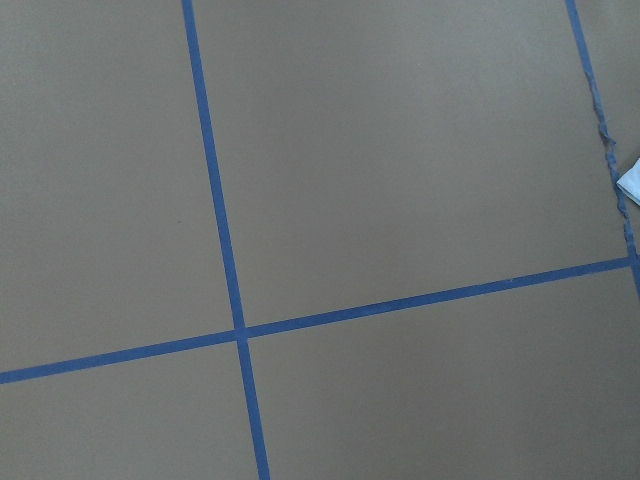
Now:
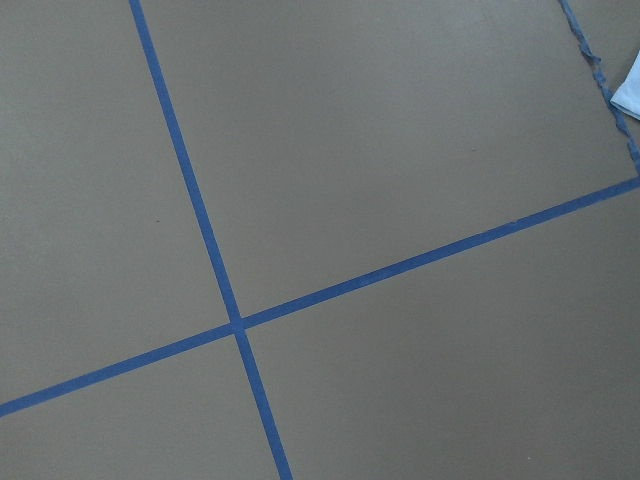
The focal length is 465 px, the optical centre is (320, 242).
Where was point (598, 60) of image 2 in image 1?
[613, 142]
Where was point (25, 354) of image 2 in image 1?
[34, 328]
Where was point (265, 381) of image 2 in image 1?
[258, 389]
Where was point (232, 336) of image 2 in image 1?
[234, 343]
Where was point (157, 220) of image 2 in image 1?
[180, 221]
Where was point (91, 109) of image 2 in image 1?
[131, 100]
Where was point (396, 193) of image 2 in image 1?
[408, 234]
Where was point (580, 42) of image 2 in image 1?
[600, 122]
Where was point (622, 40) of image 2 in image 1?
[638, 127]
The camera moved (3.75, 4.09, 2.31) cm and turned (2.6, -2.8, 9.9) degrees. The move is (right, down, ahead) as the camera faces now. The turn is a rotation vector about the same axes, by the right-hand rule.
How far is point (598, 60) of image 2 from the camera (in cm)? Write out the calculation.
Same point in image 1: (613, 142)
Lens distortion: small
Corrected for the turn = (613, 142) rotated by (-2.6, 2.8, -9.9) degrees = (622, 109)
Disparity in y = 109 - 60 = 49 px
Pixels from centre = 109 - 242 = -133 px
Depth = (focal length × move down - pixels from centre × move ahead) / disparity = (465 × 4.09 - (-133) × 2.31) / 49 = (1901.85 - (-307.23)) / 49 = 2209.08 / 49 = 45.1 cm
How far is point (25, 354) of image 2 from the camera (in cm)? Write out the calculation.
Same point in image 1: (34, 328)
Lens distortion: small
Corrected for the turn = (34, 328) rotated by (-2.6, 2.8, -9.9) degrees = (82, 393)
Disparity in x = 82 - 25 = 57 px
Pixels from centre = 82 - 320 = -238 px
Depth = (focal length × move right - pixels from centre × move ahead) / disparity = (465 × 3.75 - (-238) × 2.31) / 57 = (1743.75 - (-549.78)) / 57 = 2293.53 / 57 = 40.2 cm
